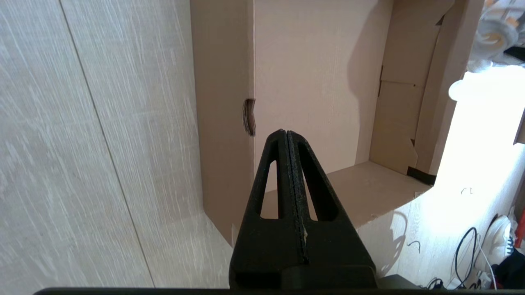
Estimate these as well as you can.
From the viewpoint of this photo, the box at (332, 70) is 33.6 centimetres away.
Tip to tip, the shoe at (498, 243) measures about 21.1 centimetres.
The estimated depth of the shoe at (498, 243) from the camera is 93.5 centimetres.
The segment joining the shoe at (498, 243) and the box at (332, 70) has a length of 105.4 centimetres.
